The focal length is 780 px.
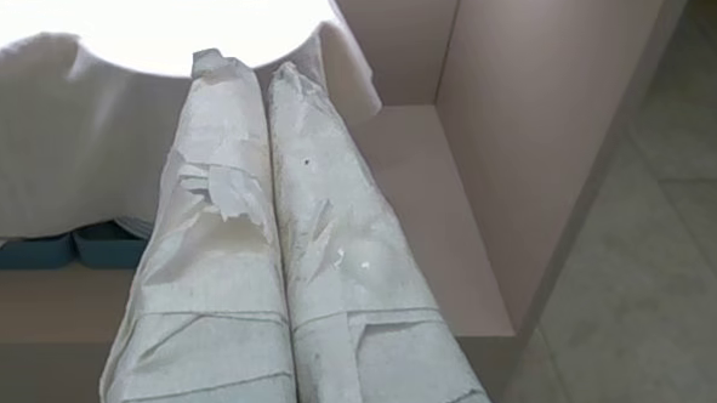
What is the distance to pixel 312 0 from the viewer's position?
719mm

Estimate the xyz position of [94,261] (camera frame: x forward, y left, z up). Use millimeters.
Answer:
(774, 269, -62)

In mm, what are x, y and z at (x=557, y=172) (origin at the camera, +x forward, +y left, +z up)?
(707, -162, 26)

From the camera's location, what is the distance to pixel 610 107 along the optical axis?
616mm

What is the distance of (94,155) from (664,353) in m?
1.00

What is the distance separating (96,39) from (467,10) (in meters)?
0.44

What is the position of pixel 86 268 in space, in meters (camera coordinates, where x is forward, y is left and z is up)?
(0.775, 0.277, -0.070)

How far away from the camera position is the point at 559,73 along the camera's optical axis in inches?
27.25

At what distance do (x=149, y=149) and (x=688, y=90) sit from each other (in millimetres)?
1399

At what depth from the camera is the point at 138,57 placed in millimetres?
631

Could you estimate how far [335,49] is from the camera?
2.389ft

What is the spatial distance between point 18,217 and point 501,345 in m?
0.49

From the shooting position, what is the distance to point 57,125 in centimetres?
65.2

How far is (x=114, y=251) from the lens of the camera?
76.7cm

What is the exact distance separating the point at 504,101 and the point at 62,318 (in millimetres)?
483

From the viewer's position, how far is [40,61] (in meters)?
0.63

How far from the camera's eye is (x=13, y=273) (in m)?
0.76

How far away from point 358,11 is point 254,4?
0.26m
